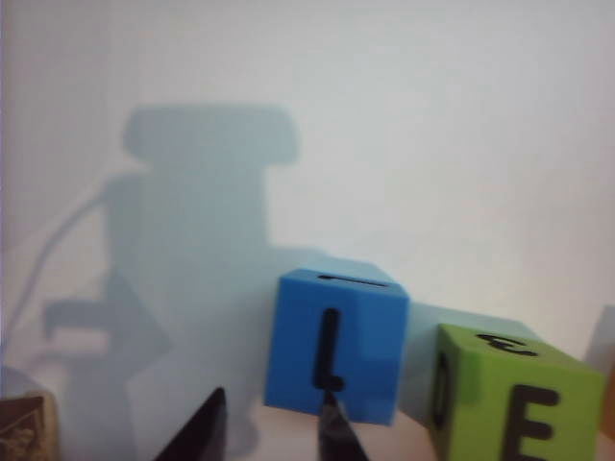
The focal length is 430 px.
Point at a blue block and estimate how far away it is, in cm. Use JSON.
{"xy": [338, 324], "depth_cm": 16.5}
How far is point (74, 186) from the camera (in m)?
0.23
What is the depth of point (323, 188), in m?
0.22
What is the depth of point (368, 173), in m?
0.21
